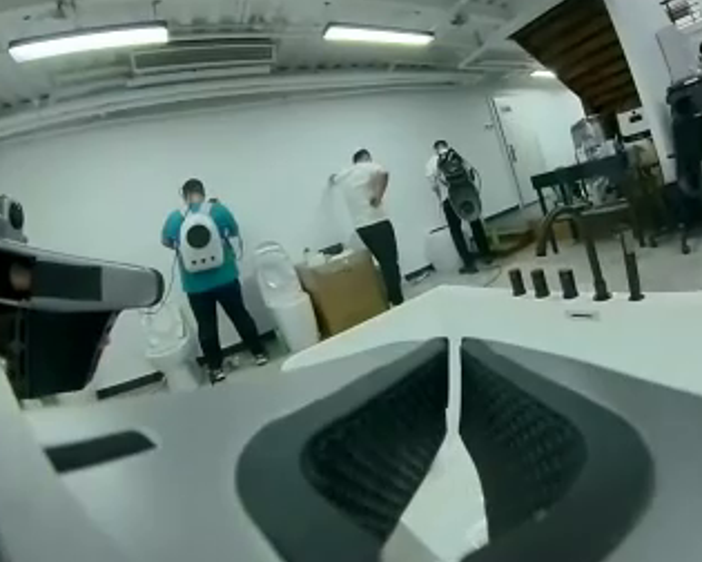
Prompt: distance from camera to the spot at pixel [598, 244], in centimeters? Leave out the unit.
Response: 278.9

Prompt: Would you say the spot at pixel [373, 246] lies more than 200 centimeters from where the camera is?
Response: Yes

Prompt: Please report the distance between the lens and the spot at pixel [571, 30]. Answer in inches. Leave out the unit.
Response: 109.1

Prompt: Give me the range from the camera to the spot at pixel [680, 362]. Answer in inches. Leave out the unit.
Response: 21.3

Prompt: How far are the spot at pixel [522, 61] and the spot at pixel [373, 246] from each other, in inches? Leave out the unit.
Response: 157.0

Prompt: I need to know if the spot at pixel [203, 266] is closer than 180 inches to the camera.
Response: Yes

